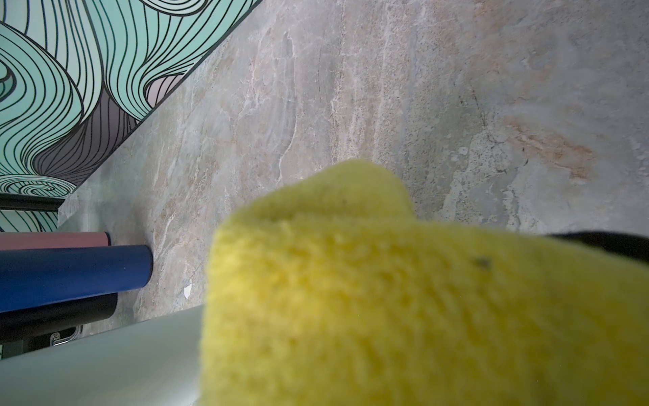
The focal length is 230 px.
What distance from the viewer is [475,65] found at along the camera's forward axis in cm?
17.4

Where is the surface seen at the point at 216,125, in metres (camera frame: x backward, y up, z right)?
(-0.319, 0.099, -0.160)

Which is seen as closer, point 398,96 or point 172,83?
point 398,96

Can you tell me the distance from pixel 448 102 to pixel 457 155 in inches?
1.63

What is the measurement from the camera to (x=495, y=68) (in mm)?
168

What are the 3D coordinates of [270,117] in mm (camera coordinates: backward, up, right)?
(-271, 92, -71)

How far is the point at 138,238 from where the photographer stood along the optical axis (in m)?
0.38

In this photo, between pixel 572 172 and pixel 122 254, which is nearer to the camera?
pixel 572 172

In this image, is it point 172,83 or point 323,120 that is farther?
point 172,83

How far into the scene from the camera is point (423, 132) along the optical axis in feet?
0.61

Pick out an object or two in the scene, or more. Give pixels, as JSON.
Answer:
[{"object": "cloth", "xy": [421, 299]}, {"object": "white thermos", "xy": [105, 362]}]

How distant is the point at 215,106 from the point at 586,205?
0.39 meters

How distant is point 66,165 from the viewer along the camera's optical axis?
1.882ft

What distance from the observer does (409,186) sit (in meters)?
0.19

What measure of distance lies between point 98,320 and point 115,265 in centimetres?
16.9

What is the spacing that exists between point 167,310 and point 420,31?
438 millimetres

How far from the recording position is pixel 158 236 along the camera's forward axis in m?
0.36

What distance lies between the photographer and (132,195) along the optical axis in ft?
1.35
